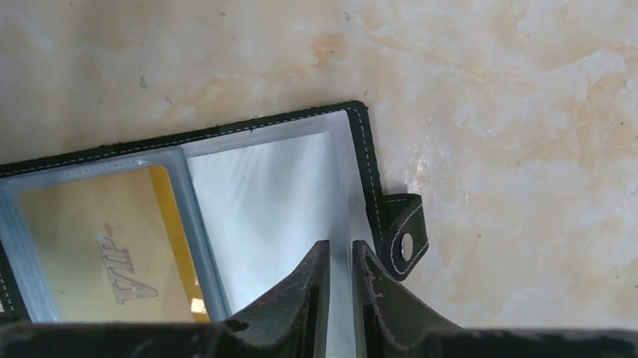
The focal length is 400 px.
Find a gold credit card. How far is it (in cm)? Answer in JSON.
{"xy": [104, 220], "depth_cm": 15.0}
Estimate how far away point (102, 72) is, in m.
0.150
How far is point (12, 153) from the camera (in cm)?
15.2
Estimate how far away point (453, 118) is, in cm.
16.9
